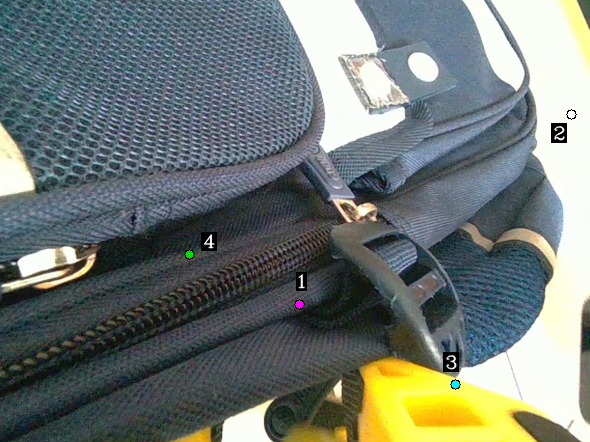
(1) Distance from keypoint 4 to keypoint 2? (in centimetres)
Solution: ~47.9 centimeters
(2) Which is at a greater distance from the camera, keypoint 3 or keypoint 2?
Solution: keypoint 2
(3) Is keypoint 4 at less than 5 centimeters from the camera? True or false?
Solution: false
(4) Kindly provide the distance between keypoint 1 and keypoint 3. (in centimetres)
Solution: ~3.1 centimeters
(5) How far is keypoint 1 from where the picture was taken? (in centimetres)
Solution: ~8.1 centimeters
